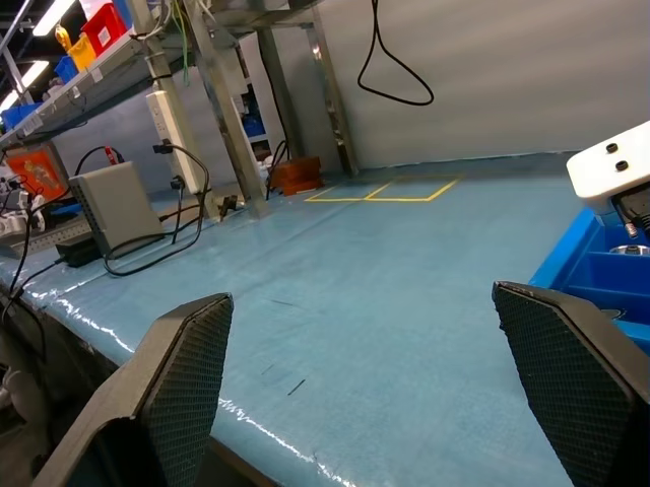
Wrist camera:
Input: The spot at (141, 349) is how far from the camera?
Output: Roughly 7.5 centimetres.
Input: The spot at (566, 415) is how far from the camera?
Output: Roughly 7.7 centimetres.
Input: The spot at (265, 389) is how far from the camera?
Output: Roughly 31.4 centimetres.
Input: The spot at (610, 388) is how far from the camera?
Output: Roughly 6.5 centimetres.
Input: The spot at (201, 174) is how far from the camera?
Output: Roughly 88.9 centimetres.
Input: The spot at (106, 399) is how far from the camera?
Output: Roughly 6.5 centimetres.
